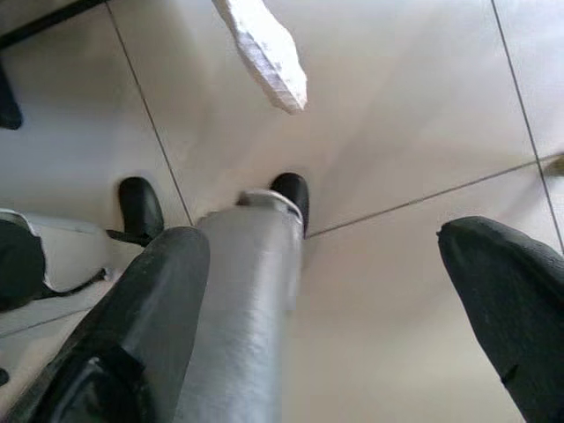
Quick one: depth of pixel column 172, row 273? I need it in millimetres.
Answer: Its depth is about 74 mm.
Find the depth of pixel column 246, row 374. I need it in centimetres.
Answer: I'd say 11.8 cm.
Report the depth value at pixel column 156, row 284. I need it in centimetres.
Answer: Roughly 6.8 cm from the viewpoint.
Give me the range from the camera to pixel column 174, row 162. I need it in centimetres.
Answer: The depth is 62.5 cm.
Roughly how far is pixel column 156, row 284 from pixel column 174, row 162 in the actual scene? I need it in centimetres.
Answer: It's about 58.8 cm.
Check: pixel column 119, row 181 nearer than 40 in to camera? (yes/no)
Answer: yes
